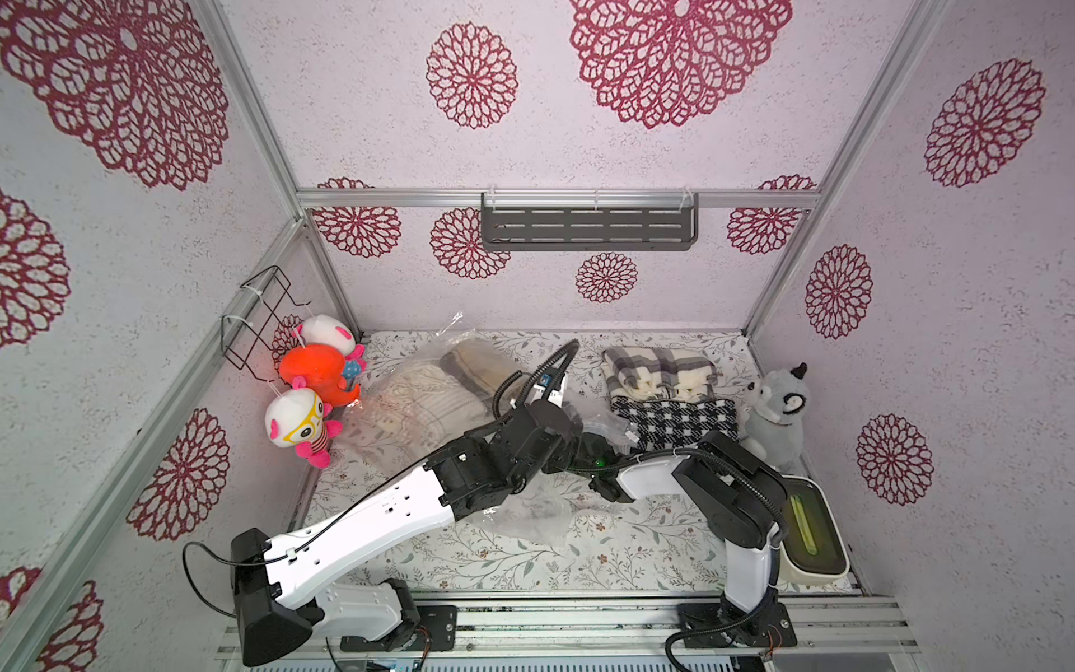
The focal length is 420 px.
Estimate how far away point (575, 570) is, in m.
0.82
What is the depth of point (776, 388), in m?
0.86
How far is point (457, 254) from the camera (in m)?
1.08
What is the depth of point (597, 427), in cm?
73.9
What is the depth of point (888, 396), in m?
0.80
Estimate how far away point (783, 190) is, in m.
0.95
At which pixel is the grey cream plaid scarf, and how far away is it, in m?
(673, 374), 1.061 m
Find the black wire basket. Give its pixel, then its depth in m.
(262, 307), 0.806 m
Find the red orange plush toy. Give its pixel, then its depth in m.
(321, 366), 0.901 m
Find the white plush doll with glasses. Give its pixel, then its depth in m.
(294, 418), 0.801 m
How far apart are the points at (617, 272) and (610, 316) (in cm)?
15.7
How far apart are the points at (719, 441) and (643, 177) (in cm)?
64.5
